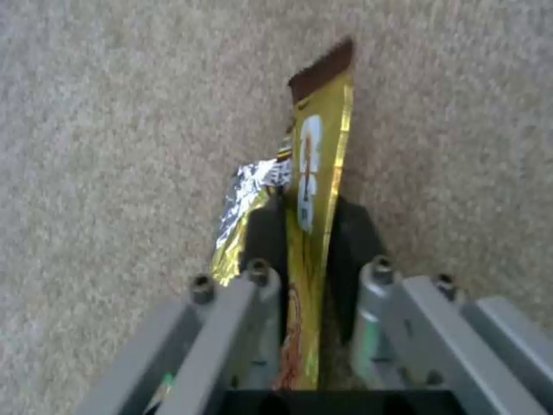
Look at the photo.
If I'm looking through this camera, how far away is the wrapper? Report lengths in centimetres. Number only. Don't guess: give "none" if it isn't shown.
10.6

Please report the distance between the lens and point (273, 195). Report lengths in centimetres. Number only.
12.2

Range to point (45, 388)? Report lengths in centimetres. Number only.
15.8

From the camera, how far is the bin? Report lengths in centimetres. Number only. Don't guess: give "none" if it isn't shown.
none

